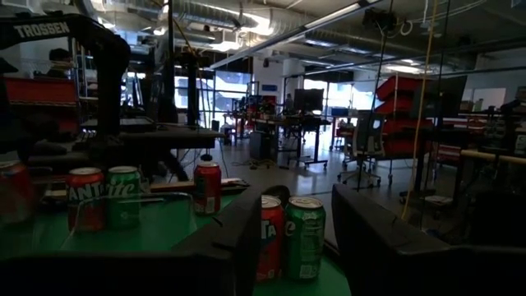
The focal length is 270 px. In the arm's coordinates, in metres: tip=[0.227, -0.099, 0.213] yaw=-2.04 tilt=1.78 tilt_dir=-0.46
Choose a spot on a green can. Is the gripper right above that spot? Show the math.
Green can: pixel (304, 210)
Where the gripper would land: below the picture
Error right in the picture ≈ 0.054 m
Error up in the picture ≈ 0.278 m
Picture right, in the arm's axes = (cos(yaw), sin(yaw)) = (cos(-2.04), sin(-2.04)) = (-0.452, -0.892)
Picture up, in the arm's axes = (-sin(yaw), cos(yaw)) = (0.892, -0.452)
Move = error right × picture right + error up × picture up = 0.054 × (-0.452, -0.892) + 0.278 × (0.892, -0.452) = (0.224, -0.174) m
New position = tip + move = (0.227, -0.099) + (0.224, -0.174) = (0.451, -0.273) m
Length of the move = √(0.224² + (-0.174)²) = 0.284 m
Lined up (within 0.02 m)? 0.284 ≥ 0.02, so no
